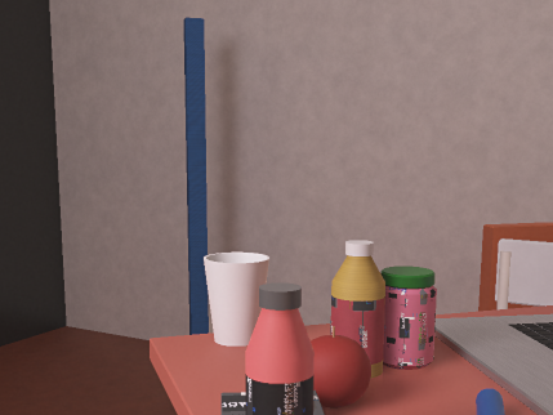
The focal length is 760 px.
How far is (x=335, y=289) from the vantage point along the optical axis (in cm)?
79.5

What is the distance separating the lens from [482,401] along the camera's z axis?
2.164 ft

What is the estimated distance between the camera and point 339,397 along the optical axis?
2.238 ft

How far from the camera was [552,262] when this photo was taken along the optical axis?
1.89 metres

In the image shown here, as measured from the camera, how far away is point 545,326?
953 mm

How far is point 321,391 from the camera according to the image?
0.68 metres

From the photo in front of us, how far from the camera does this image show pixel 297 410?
1.681ft

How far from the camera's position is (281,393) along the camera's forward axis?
1.666 feet
